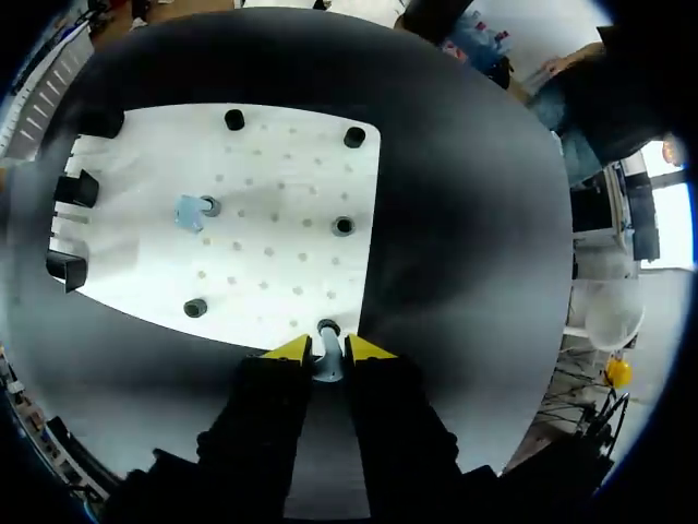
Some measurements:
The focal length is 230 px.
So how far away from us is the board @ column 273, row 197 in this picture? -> 13.3 cm
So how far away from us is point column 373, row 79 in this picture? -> 15.7 cm
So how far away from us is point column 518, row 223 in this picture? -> 18.7 cm
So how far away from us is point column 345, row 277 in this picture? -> 14.0 cm
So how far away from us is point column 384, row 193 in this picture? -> 15.4 cm
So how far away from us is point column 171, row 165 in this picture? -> 11.8 cm
